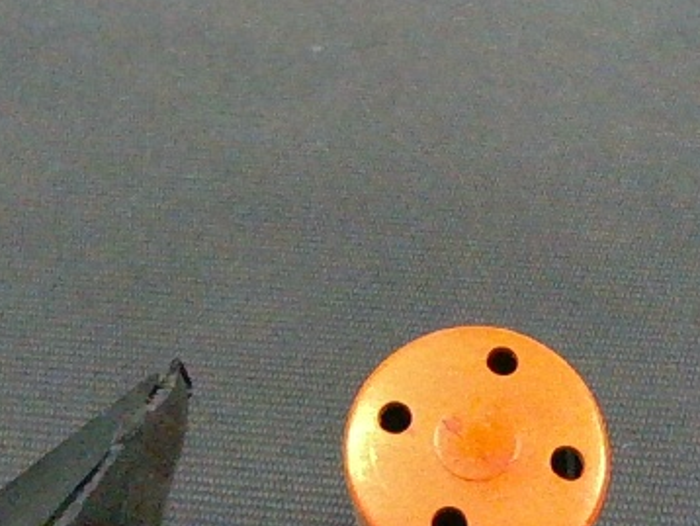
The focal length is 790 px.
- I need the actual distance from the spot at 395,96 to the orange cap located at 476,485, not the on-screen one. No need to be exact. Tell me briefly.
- ~0.21 metres
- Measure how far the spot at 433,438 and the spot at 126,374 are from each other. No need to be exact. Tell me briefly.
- Around 0.13 metres.
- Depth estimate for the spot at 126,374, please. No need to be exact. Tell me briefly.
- 0.24 metres, roughly.
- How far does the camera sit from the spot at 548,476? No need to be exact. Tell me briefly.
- I'd say 0.13 metres.
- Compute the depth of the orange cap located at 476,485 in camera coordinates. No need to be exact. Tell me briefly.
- That's 0.13 metres.
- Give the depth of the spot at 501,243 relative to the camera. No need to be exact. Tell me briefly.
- It's 0.26 metres away.
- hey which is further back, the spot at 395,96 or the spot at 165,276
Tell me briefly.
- The spot at 395,96 sits farther back.
